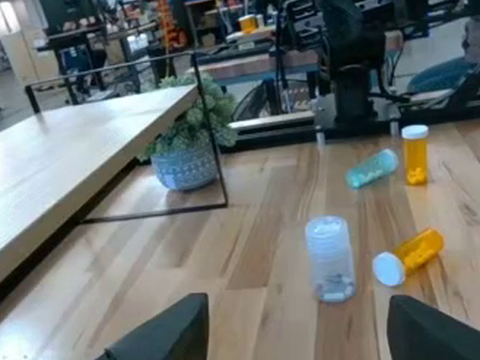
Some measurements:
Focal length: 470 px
How far does the orange bottle at pixel column 396, row 263 sit from the gripper fingertips (inches)?
10.7 inches.
